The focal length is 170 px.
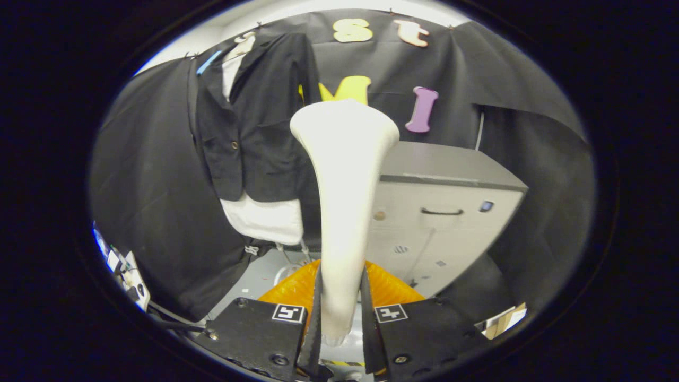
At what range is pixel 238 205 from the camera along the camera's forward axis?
1.580 feet

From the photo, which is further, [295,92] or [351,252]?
[295,92]

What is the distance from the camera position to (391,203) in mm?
374

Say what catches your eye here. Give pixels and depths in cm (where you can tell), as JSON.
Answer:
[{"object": "white garment steamer", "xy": [342, 175]}, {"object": "white shirt", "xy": [265, 220], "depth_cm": 49.8}, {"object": "grey cabinet", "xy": [451, 207], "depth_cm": 34.6}, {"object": "black jacket", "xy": [254, 116], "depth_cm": 35.1}]

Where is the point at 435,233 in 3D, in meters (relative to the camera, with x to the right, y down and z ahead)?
(0.244, 0.124, 0.402)

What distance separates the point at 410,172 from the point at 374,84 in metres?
0.606

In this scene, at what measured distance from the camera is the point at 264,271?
4.147 ft

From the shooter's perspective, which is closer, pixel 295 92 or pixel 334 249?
pixel 334 249

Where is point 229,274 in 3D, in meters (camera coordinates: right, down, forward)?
(-1.064, 0.860, 1.138)

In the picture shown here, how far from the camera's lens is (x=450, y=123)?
0.688 m

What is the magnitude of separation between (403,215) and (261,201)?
38.9 centimetres

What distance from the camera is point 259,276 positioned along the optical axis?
1.212 meters

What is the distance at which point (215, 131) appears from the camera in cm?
37.3

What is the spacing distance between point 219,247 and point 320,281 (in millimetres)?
1509

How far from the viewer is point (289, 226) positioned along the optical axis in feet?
1.657

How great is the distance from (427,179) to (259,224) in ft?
1.687

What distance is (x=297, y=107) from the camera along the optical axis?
0.369 m

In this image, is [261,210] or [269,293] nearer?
[269,293]
